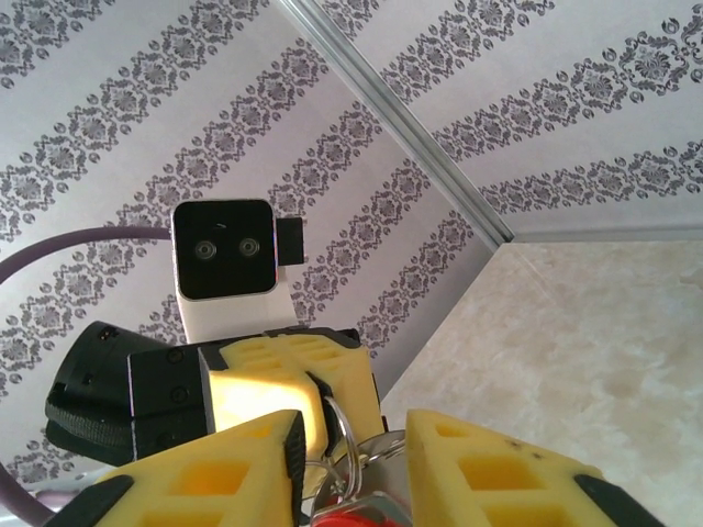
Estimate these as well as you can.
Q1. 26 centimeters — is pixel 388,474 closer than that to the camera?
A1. Yes.

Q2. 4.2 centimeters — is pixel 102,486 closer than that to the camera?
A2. No.

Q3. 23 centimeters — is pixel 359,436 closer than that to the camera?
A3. Yes.

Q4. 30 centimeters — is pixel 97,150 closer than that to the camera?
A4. No.

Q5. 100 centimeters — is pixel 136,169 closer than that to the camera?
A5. Yes.

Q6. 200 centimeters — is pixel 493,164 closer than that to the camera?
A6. Yes.

